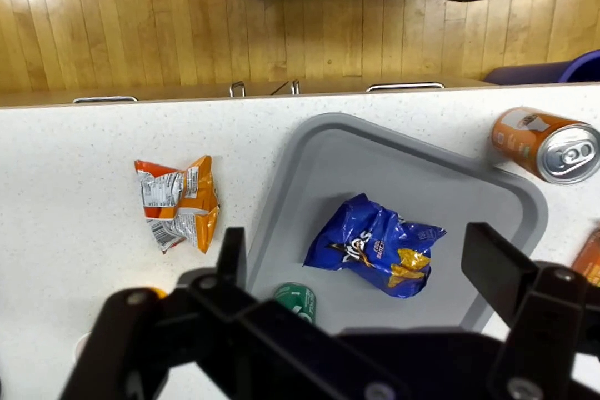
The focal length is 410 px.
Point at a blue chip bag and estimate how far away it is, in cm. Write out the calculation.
Location: (367, 242)
Edge pixels: (325, 225), (430, 266)
Span in pixels = sqrt((430 - 325)^2 + (266 - 225)^2) = 113 px
Physical span ≈ 12.1 cm
Depth = focal length * physical span / span in pixels = 410 * 12.1 / 113 = 43.9 cm
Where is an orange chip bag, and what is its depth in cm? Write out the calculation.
Location: (179, 200)
Edge pixels: (144, 210), (217, 199)
Span in pixels = sqrt((217 - 144)^2 + (210 - 199)^2) = 74 px
Physical span ≈ 8.5 cm
Depth = focal length * physical span / span in pixels = 410 * 8.5 / 74 = 47.1 cm
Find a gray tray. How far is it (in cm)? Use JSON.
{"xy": [348, 157], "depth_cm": 46.7}
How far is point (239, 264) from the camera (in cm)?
13.4
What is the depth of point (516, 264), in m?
0.126
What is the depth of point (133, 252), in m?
0.541
